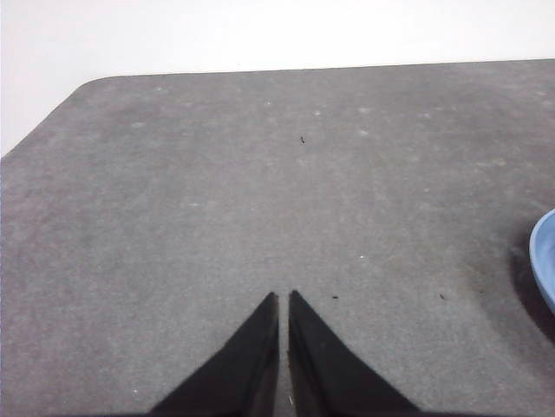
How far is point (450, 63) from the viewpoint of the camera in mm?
702

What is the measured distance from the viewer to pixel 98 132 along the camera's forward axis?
0.50 meters

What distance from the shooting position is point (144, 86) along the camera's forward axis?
64.2 cm

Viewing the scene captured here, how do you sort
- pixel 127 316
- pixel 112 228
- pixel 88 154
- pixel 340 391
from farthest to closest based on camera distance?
pixel 88 154
pixel 112 228
pixel 127 316
pixel 340 391

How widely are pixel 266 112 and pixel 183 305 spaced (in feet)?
1.12

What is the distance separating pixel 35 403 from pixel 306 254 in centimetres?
19.2

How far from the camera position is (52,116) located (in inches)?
21.50

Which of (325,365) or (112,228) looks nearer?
(325,365)

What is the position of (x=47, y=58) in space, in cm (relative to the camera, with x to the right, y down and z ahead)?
(-39.0, -24.8, 65.2)

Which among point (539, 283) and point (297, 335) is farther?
point (539, 283)

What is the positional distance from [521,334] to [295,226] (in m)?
0.18

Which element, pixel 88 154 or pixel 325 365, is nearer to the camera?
pixel 325 365

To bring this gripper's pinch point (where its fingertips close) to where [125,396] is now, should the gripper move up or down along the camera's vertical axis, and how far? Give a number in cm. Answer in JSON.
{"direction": "down", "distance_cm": 7.2}

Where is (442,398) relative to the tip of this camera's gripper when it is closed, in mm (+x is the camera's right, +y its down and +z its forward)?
(84, 71, 88)

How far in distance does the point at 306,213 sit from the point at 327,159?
0.10 meters

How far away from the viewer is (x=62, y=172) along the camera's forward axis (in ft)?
1.36

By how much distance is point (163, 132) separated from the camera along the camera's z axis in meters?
0.49

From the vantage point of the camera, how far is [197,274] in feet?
0.95

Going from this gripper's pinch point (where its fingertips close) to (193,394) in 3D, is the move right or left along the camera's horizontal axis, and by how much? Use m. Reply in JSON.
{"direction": "left", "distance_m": 0.017}

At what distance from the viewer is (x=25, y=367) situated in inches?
9.06

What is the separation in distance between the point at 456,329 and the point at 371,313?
0.171ft

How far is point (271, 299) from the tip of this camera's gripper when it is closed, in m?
0.008

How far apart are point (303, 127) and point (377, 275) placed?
266 millimetres

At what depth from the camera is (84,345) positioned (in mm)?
242

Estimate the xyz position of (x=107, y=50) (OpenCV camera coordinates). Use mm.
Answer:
(-291, -261, 654)

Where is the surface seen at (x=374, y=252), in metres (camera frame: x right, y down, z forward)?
(0.070, 0.034, 0.306)

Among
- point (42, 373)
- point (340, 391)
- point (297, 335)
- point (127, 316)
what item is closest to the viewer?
point (340, 391)
